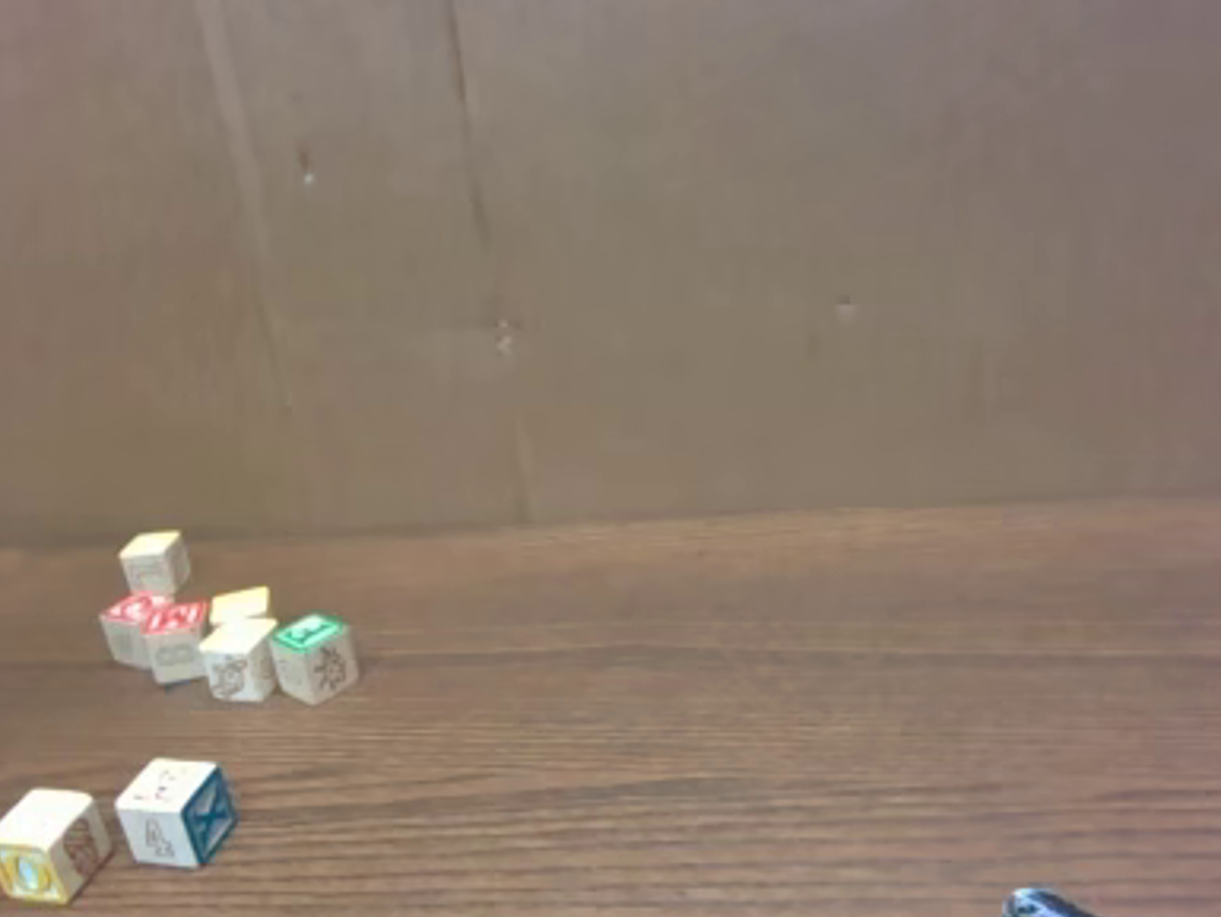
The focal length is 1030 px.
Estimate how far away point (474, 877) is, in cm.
37.3
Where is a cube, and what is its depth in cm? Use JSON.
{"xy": [315, 645], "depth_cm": 49.0}
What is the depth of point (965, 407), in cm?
55.9
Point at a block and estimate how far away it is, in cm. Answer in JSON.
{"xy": [45, 842], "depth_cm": 38.5}
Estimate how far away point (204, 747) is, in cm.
48.0
